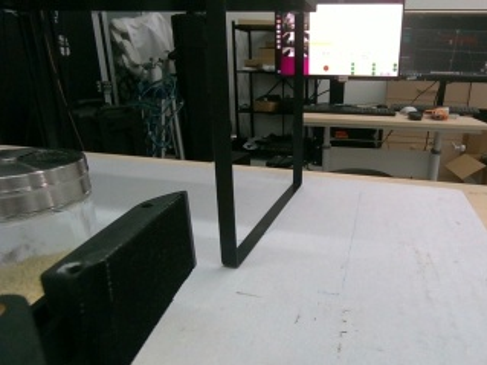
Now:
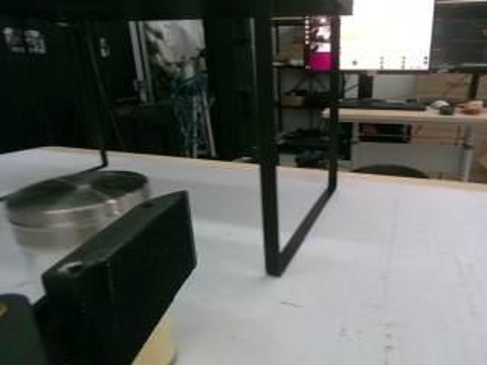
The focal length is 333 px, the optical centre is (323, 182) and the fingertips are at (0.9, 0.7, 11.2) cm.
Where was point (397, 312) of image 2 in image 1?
[354, 299]
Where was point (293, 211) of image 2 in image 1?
[255, 206]
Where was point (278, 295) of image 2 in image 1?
[233, 285]
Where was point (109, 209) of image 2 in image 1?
[35, 181]
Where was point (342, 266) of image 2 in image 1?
[302, 257]
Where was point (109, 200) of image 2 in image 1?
[37, 172]
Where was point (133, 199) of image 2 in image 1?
[65, 172]
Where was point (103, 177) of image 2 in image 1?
[34, 153]
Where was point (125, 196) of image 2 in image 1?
[56, 168]
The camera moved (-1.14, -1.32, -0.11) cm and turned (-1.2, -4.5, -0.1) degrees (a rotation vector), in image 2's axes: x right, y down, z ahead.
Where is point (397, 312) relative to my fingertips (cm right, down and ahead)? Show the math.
Same point in image 1: (354, 299)
Lens distortion: small
With the camera's turn undone = (354, 299) rotated by (1.2, 4.5, 0.1) degrees = (380, 292)
Shift in y = 292 − 312 = -20 px
Pixels from centre = 292 − 182 = 110 px
Depth = (focal length × move down − pixels from centre × move ahead) ÷ shift = (333 × (-1.32) − 110 × (-0.11)) ÷ (-20) = (-439.56 − (-12.1)) ÷ (-20) = -427.46 ÷ (-20) = 21.4 cm
Right of the camera = (x − centre x) × depth ÷ focal length = (397 − 323) × 21.4 ÷ 333 = 4.8 cm
Down from the camera = (y − centre y) × depth ÷ focal length = (312 − 182) × 21.4 ÷ 333 = 8.4 cm
Offset = (right, down, depth) − fingertips = (4.8, 8.4, 21.4) − (0.9, 0.7, 11.2) = (3.9, 7.7, 10.2) cm
Would the fingertips close on that exact spot? no
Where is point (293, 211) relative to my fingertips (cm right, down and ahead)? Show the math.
Same point in image 1: (255, 206)
Lens distortion: small
With the camera's turn undone = (255, 206) rotated by (1.2, 4.5, 0.1) degrees = (282, 199)
Shift in y = 199 − 211 = -12 px
Pixels from centre = 199 − 182 = 17 px
Depth = (focal length × move down − pixels from centre × move ahead) ÷ shift = (333 × (-1.32) − 17 × (-0.11)) ÷ (-12) = (-439.56 − (-1.87)) ÷ (-12) = -437.69 ÷ (-12) = 36.5 cm
Right of the camera = (x − centre x) × depth ÷ focal length = (293 − 323) × 36.5 ÷ 333 = -3.3 cm
Down from the camera = (y − centre y) × depth ÷ focal length = (211 − 182) × 36.5 ÷ 333 = 3.2 cm
Offset = (right, down, depth) − fingertips = (-3.3, 3.2, 36.5) − (0.9, 0.7, 11.2) = (-4.2, 2.5, 25.3) cm
Would the fingertips close on that exact spot? no
